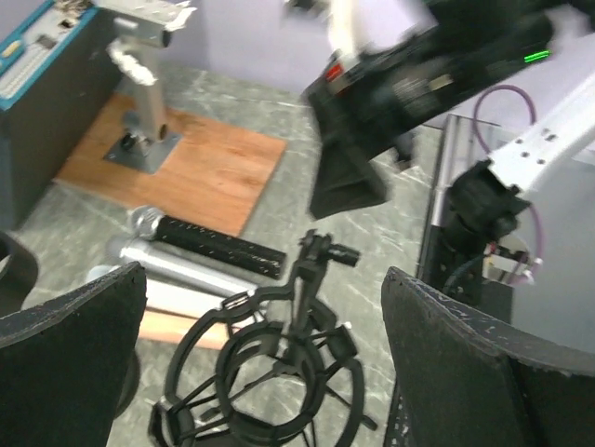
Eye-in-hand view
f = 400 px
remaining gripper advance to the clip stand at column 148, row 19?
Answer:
15 in.
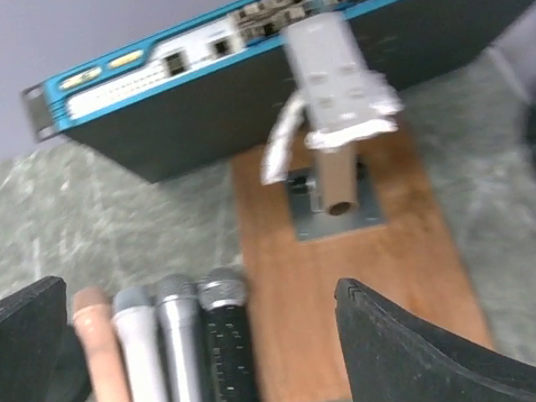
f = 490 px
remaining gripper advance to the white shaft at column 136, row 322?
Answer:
7 in.
